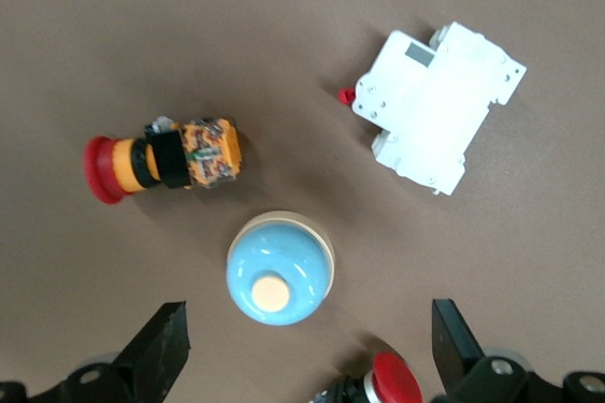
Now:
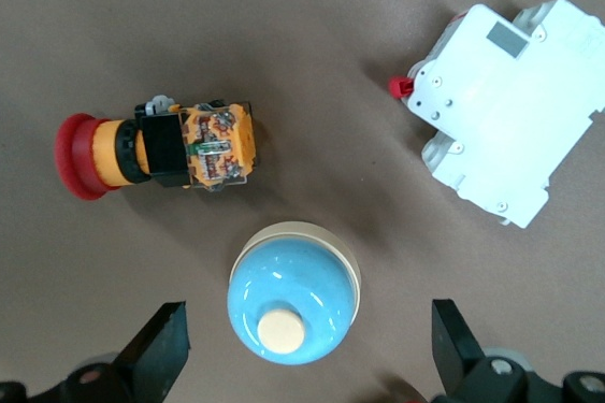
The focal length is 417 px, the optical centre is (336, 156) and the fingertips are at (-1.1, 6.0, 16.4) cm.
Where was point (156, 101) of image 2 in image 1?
[160, 121]
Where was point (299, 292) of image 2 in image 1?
[283, 262]
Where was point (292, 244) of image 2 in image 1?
[276, 227]
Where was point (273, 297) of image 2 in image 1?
[263, 267]
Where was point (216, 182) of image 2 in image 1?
[212, 180]
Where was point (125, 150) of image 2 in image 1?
[138, 162]
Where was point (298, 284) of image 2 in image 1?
[282, 256]
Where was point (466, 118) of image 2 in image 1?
[397, 115]
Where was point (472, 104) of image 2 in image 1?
[400, 104]
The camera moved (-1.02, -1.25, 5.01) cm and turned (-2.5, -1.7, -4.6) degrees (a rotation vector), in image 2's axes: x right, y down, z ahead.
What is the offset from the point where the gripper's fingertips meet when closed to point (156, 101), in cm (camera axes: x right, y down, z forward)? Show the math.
Match in image 1: (160, 121)
Lens distortion: small
With the camera's turn undone = (160, 121) rotated by (2.5, 1.7, 4.6) degrees = (178, 90)
Disparity in x = 178 - 156 = 22 px
Pixels from centre = 178 - 336 = -158 px
Depth = (focal length * move right - pixels from centre * move ahead) / disparity = (417 * (-1.02) - (-158) * 5.01) / 22 = (-425.34 - (-791.58)) / 22 = 366.24 / 22 = 16.6 cm
Right of the camera = (x - centre x) * depth / focal length = (156 - 336) * 16.6 / 417 = -7.2 cm
Down from the camera = (y - centre y) * depth / focal length = (101 - 156) * 16.6 / 417 = -2.2 cm
Offset = (right, down, depth) - fingertips = (-7.2, -2.2, 16.6) - (-1.1, 6.0, 16.4) = (-6.1, -8.2, 0.2) cm
Between the fingers? no
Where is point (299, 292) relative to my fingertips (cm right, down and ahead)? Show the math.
Match in image 1: (283, 262)
Lens distortion: small
With the camera's turn undone = (283, 262) rotated by (2.5, 1.7, 4.6) degrees = (288, 238)
Disparity in y = 238 - 292 = -54 px
Pixels from centre = 238 - 156 = 82 px
Depth = (focal length * move down - pixels from centre * move ahead) / disparity = (417 * (-1.25) - 82 * 5.01) / (-54) = (-521.25 - 410.82) / (-54) = -932.07 / (-54) = 17.3 cm
Right of the camera = (x - centre x) * depth / focal length = (299 - 336) * 17.3 / 417 = -1.5 cm
Down from the camera = (y - centre y) * depth / focal length = (292 - 156) * 17.3 / 417 = 5.6 cm
Offset = (right, down, depth) - fingertips = (-1.5, 5.6, 17.3) - (-1.1, 6.0, 16.4) = (-0.4, -0.4, 0.9) cm
Between the fingers? maybe
